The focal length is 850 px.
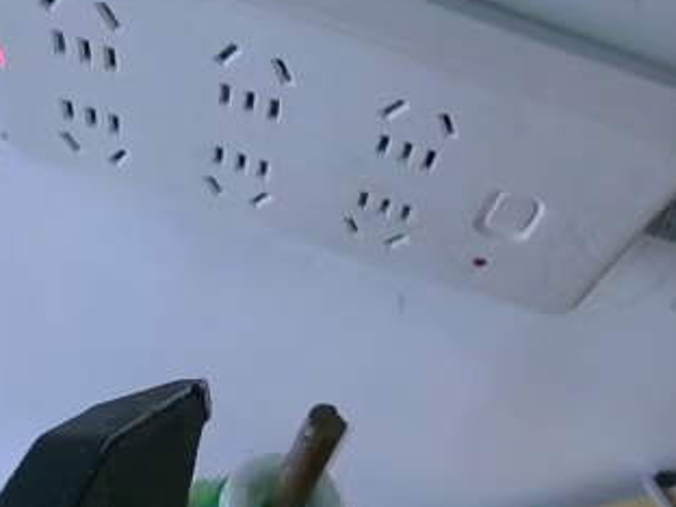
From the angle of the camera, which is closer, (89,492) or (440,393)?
(89,492)

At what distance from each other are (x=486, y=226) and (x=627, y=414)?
207 millimetres

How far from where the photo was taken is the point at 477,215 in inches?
8.96

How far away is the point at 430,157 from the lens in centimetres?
21.8

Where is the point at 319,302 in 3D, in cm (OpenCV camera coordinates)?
(-0.8, 2.2, 37.2)

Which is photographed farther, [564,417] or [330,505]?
[564,417]

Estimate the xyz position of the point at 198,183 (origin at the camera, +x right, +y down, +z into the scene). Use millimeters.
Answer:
(-40, -19, 248)

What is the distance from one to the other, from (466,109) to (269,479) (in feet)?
0.325

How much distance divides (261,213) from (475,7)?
0.089m

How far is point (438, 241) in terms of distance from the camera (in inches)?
9.49

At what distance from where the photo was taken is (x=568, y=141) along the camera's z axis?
7.82 inches

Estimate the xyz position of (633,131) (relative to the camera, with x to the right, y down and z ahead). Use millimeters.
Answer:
(69, -28, 194)

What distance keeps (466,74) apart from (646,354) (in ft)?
0.603

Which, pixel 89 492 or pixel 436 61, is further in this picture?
pixel 436 61

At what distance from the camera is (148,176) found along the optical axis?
0.251 m

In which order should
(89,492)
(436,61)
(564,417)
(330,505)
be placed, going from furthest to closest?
(564,417), (436,61), (330,505), (89,492)

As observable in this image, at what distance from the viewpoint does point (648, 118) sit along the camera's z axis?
195 mm

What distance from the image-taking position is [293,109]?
0.700ft

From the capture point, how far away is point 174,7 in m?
0.197

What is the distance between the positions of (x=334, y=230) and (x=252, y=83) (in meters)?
0.056

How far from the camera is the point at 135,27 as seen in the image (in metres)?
0.205

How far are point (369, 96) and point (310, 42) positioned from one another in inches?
0.74

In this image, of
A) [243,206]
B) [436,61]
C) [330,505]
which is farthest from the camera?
[243,206]
